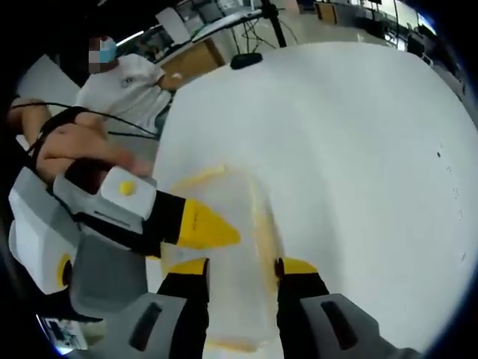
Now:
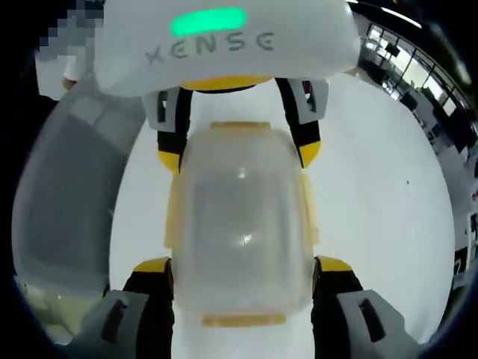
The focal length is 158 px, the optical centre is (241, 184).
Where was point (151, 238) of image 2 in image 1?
hidden
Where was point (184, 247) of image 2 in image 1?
hidden
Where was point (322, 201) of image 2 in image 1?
[320, 220]
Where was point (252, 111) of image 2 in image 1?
[237, 133]
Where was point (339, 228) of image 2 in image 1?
[343, 248]
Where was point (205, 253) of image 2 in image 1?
hidden
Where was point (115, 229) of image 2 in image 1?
[149, 267]
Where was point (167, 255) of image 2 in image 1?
hidden
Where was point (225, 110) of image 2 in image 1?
[212, 142]
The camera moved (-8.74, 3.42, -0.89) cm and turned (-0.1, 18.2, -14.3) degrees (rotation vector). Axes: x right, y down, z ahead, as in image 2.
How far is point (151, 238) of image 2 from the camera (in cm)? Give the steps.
Match in image 1: hidden, so can't triangulate
Depth ≈ 17.1 cm
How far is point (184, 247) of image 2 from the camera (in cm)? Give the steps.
Match in image 1: hidden, so can't triangulate
Depth ≈ 13.0 cm
